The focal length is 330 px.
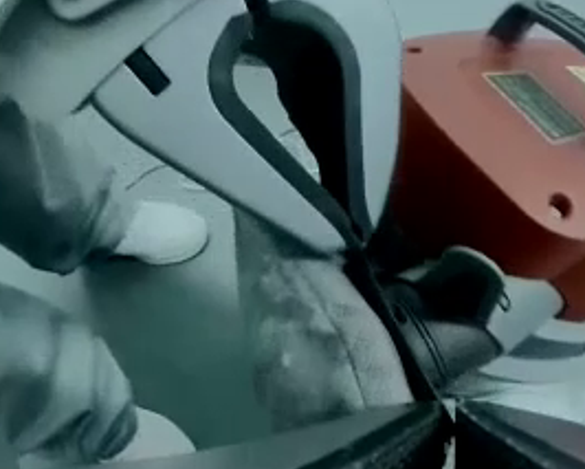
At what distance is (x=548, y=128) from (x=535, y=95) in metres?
0.031

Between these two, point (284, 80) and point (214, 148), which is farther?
point (284, 80)

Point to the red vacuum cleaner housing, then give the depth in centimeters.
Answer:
(542,164), 11.8 centimeters

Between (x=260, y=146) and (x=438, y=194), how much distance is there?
0.089m

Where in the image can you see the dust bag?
(297, 322)

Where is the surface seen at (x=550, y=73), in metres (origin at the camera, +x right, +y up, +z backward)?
(0.157, 0.111, -0.158)

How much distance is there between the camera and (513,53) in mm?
170

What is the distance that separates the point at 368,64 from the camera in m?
0.104

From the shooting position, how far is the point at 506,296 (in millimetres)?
127

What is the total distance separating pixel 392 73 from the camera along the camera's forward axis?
10.7 centimetres

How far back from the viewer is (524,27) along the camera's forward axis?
0.525 feet

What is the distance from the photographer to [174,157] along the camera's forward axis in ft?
0.327

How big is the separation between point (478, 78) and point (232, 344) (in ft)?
1.812

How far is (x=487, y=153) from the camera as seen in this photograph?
0.409ft

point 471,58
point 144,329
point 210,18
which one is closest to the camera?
point 210,18

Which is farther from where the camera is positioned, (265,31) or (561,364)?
(561,364)

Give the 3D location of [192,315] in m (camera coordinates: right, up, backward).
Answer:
(-0.181, -0.140, -0.626)

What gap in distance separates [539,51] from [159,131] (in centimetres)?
24.1

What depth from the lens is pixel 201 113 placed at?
9.7 centimetres
